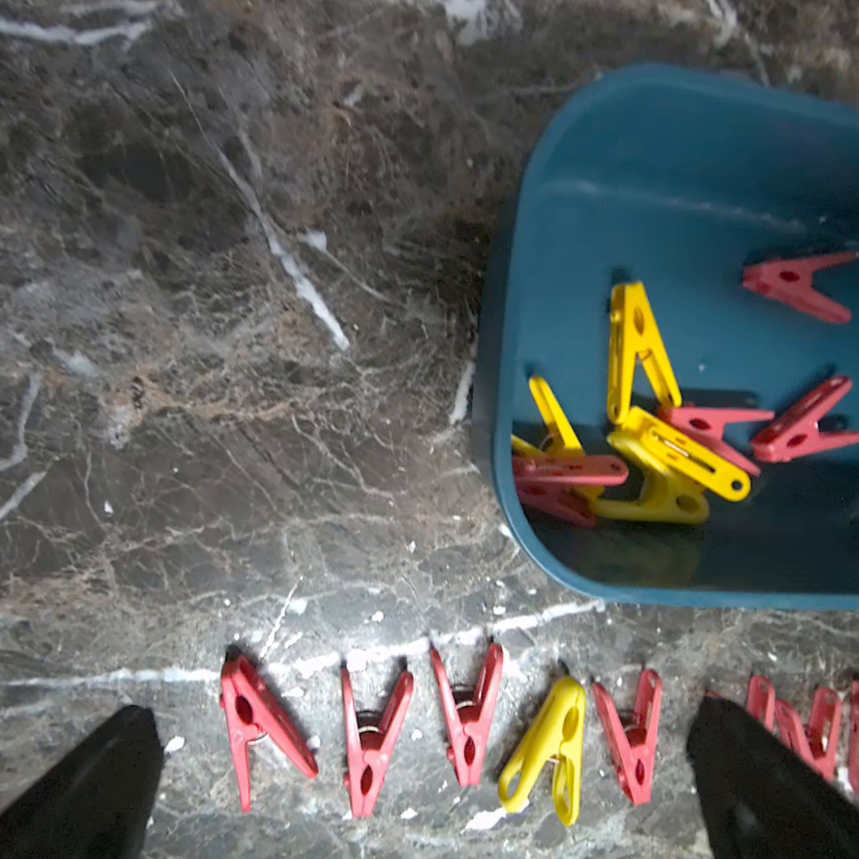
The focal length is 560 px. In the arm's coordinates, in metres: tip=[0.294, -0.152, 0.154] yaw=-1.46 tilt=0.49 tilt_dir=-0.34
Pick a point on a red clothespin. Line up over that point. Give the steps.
Red clothespin: at (258, 719)
Where the gripper would land: (342, 528)
Offset right in the picture ≈ -0.034 m
Offset up in the picture ≈ -0.067 m
Picture right, in the arm's axes = (cos(yaw), sin(yaw)) = (cos(-1.46), sin(-1.46)) = (0.111, -0.994)
Picture up, in the arm's axes = (-sin(yaw), cos(yaw)) = (0.994, 0.111)
Move = offset right × picture right + offset up × picture up = -0.034 × (0.111, -0.994) + (-0.067) × (0.994, 0.111) = (-0.070, 0.026) m
Goal = tip + move = (0.294, -0.152) + (-0.070, 0.026) = (0.224, -0.126) m
Distance to move = √((-0.070)² + 0.026²) = 0.075 m
Lined up before moving (within 0.02 m)? 0.075 ≥ 0.02, so no
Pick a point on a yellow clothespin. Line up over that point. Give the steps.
Yellow clothespin: at (556, 736)
Where the gripper would land: (342, 528)
Offset right in the picture ≈ 0.091 m
Offset up in the picture ≈ -0.088 m
Picture right, in the arm's axes = (cos(yaw), sin(yaw)) = (cos(-1.46), sin(-1.46)) = (0.111, -0.994)
Picture up, in the arm's axes = (-sin(yaw), cos(yaw)) = (0.994, 0.111)
Move = offset right × picture right + offset up × picture up = 0.091 × (0.111, -0.994) + (-0.088) × (0.994, 0.111) = (-0.077, -0.100) m
Goal = tip + move = (0.294, -0.152) + (-0.077, -0.100) = (0.217, -0.252) m
Distance to move = √((-0.077)² + (-0.100)²) = 0.126 m
Lined up before moving (within 0.02 m)? 0.126 ≥ 0.02, so no
